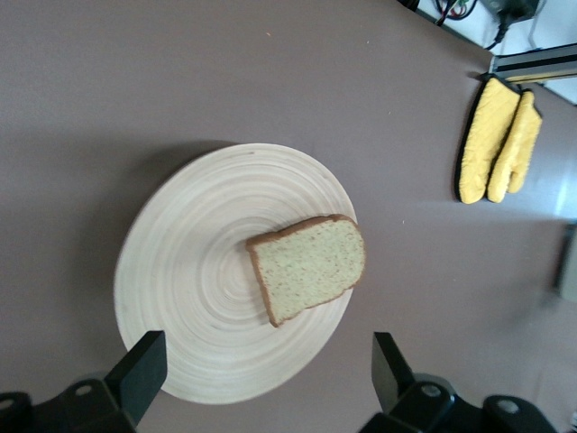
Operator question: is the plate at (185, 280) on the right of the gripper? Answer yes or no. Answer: No.
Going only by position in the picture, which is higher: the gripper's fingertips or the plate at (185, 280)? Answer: The plate at (185, 280) is higher in the picture.
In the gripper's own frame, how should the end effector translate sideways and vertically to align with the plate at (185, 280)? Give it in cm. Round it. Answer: Move the gripper 10 centimetres left and 2 centimetres down.
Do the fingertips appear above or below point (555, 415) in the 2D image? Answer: In the 2D image, the fingertips are above point (555, 415).
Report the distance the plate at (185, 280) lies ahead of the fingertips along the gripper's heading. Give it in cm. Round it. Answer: Looks like 21 centimetres.
